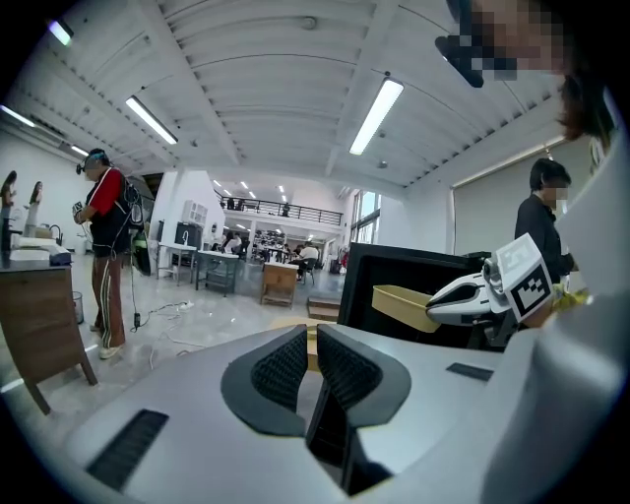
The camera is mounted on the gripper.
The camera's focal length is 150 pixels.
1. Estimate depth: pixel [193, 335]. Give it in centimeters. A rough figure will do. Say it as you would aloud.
one hundred eighteen centimetres
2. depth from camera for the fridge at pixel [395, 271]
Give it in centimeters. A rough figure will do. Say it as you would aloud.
forty-four centimetres
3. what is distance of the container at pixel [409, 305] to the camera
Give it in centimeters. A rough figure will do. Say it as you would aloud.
twenty-four centimetres
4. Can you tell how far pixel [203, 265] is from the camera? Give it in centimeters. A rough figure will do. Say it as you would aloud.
two hundred ninety-one centimetres
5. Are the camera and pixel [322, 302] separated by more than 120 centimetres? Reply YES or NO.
YES
